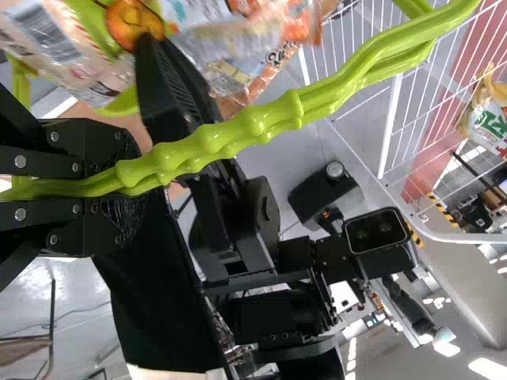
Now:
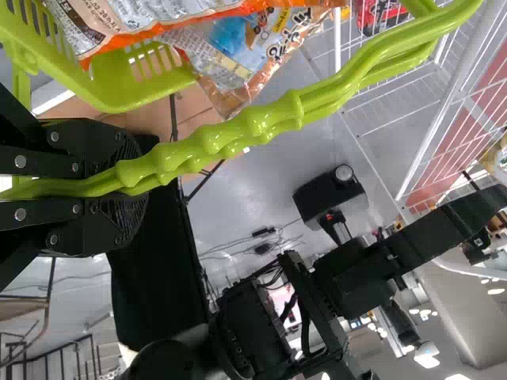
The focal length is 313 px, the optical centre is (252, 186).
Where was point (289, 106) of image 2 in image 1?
moved
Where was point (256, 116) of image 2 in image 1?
moved
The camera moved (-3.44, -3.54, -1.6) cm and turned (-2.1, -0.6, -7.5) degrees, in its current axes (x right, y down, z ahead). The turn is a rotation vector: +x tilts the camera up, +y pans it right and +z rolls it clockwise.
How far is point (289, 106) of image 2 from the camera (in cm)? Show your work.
Same point in image 1: it moved, so can't triangulate
Depth by eye ≈ 14.5 cm
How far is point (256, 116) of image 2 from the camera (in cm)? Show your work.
Same point in image 1: it moved, so can't triangulate
Depth by eye ≈ 14.2 cm
